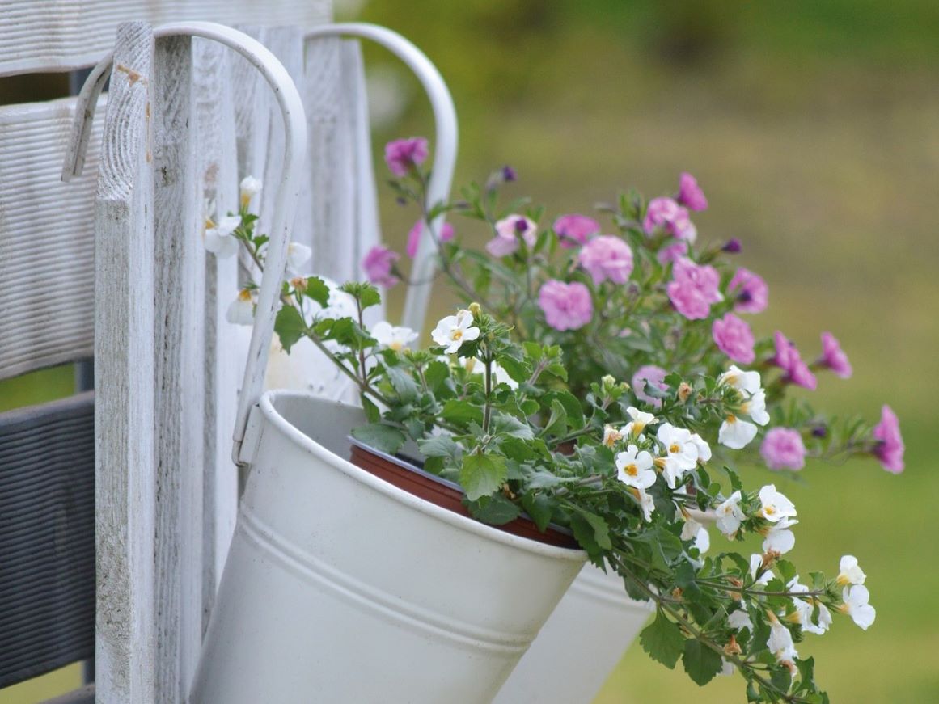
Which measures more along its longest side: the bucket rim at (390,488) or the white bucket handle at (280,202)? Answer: The white bucket handle
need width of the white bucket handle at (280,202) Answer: Approx. 0.096m
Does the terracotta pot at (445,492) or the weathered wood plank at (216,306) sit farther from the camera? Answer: The weathered wood plank
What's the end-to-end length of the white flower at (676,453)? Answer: Approx. 0.024m
